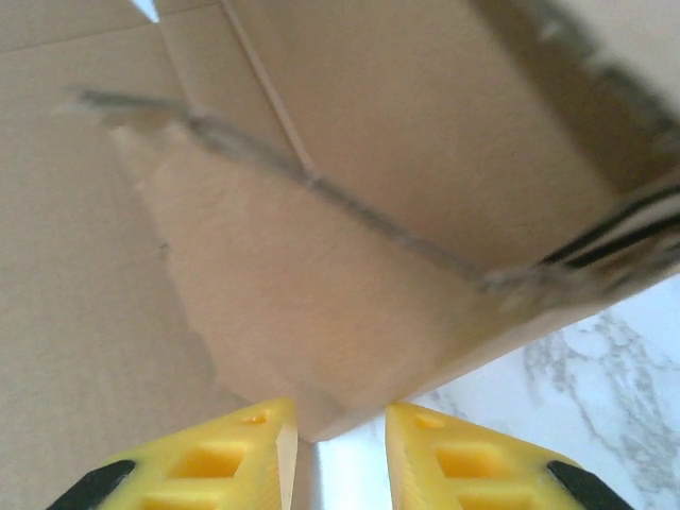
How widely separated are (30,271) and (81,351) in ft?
0.161

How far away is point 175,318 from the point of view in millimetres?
191

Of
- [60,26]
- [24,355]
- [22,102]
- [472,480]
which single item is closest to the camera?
[472,480]

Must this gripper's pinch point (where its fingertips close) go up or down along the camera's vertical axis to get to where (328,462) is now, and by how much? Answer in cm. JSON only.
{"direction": "down", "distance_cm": 4.8}

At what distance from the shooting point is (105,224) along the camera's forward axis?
0.208 m

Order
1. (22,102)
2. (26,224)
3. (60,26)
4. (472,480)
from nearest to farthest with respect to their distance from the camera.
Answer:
1. (472,480)
2. (26,224)
3. (22,102)
4. (60,26)

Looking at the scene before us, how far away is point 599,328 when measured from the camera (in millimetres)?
206

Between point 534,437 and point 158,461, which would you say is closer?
point 158,461

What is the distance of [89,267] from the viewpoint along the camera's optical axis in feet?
0.648

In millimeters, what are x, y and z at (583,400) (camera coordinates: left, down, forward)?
(-112, 65, 191)

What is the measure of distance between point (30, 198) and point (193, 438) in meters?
0.203

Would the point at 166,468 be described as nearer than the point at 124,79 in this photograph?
Yes

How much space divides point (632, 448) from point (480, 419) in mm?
69

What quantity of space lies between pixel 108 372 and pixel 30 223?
0.294ft

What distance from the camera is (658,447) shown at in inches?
7.27

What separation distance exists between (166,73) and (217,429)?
0.245 metres

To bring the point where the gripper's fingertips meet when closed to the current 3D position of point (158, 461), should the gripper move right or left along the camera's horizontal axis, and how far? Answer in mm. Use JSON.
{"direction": "left", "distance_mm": 28}

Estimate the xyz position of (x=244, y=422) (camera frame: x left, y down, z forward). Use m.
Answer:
(0.018, 0.031, 0.078)

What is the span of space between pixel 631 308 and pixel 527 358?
2.61 inches

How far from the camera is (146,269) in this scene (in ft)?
0.654

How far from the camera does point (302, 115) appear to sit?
231 mm

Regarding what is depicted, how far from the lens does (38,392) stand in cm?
17.3

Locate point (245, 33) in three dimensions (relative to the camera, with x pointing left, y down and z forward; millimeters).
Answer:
(60, -143, 265)

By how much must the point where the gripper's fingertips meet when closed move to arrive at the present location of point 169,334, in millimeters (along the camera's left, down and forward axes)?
(77, -2, 95)

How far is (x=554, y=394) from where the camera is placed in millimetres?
191

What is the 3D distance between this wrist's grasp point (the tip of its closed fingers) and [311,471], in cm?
9.3
